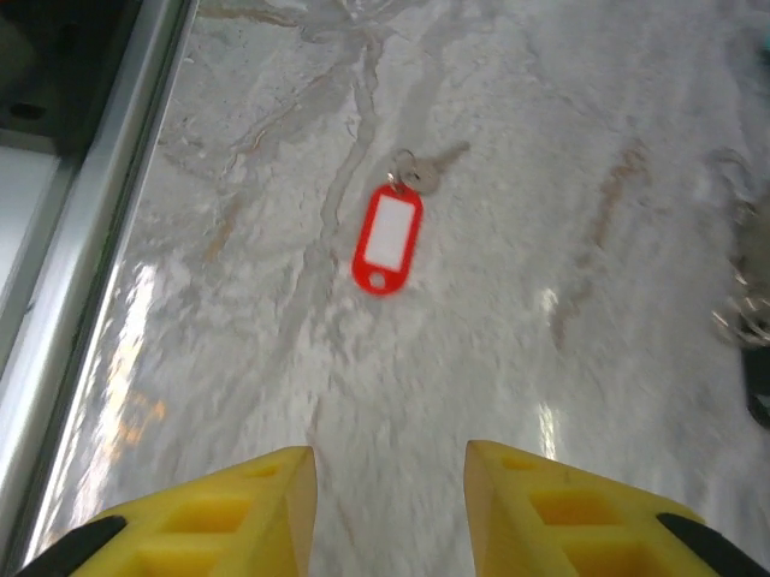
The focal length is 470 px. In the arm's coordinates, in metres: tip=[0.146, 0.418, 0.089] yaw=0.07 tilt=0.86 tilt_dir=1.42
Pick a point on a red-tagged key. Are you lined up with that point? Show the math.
Red-tagged key: pixel (388, 238)
Going straight down, the gripper lands at: (341, 472)
Gap right in the picture ≈ 0.016 m
Gap up in the picture ≈ 0.086 m
Picture right, in the arm's axes = (cos(yaw), sin(yaw)) = (cos(0.07), sin(0.07)) = (0.998, 0.070)
Picture up, in the arm's axes = (-sin(yaw), cos(yaw)) = (-0.070, 0.998)
Move = gap right · picture right + gap up · picture up = 0.016 · (0.998, 0.070) + 0.086 · (-0.070, 0.998) = (0.010, 0.087) m
New position = tip + move = (0.146, 0.418) + (0.010, 0.087) = (0.156, 0.505) m
Distance to move = √(0.010² + 0.087²) = 0.088 m
Lined up (within 0.02 m)? 0.088 ≥ 0.02, so no
